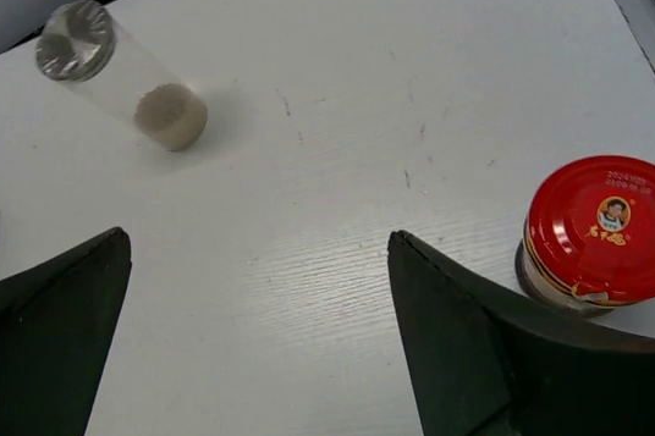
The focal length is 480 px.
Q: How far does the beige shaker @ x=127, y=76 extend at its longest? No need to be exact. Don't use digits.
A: Sixteen centimetres.
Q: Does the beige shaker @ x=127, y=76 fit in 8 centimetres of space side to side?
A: Yes.
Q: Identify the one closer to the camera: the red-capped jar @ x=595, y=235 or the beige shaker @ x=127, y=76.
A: The red-capped jar.
